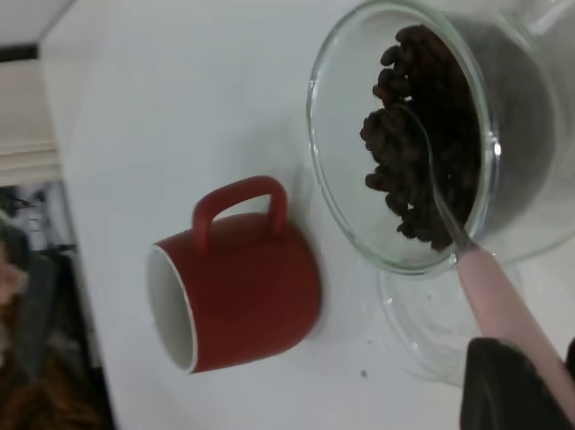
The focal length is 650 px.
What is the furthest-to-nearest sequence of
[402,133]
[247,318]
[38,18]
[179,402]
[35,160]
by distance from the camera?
[35,160], [38,18], [179,402], [247,318], [402,133]

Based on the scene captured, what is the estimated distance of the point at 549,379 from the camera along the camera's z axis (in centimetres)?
12.0

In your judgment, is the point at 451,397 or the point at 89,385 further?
the point at 89,385

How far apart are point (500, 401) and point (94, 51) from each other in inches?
26.43

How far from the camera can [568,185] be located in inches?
9.63

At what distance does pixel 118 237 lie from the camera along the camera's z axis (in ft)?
2.522

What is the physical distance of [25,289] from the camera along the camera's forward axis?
5.088 ft

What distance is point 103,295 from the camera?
35.12 inches

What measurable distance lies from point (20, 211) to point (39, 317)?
1.442 feet

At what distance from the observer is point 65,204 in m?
1.307

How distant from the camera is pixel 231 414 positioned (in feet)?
1.899

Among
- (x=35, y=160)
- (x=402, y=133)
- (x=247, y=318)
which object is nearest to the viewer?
(x=402, y=133)

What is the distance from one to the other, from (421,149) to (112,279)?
69.4 cm

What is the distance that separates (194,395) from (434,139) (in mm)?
522

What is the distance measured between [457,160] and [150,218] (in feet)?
1.657

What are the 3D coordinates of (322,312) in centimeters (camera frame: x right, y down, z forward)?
(2.2, 6.2, 40.9)

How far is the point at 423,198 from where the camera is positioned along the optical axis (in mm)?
192

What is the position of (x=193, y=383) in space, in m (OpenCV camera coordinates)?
(-0.093, 0.167, 0.649)

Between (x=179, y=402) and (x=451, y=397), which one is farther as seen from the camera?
(x=179, y=402)

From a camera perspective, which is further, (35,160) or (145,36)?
(35,160)

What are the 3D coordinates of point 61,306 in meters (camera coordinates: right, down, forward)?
(-0.470, 0.191, 1.363)

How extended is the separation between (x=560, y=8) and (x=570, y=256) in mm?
91

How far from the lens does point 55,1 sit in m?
0.729
